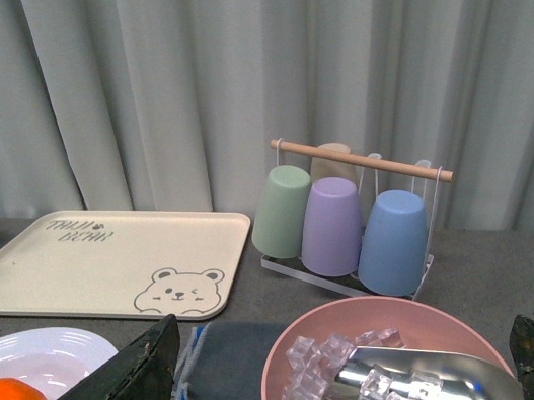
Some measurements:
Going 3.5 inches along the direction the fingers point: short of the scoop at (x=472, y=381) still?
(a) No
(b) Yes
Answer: b
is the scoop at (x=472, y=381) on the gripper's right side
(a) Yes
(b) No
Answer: a
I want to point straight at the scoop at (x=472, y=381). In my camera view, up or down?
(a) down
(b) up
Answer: a
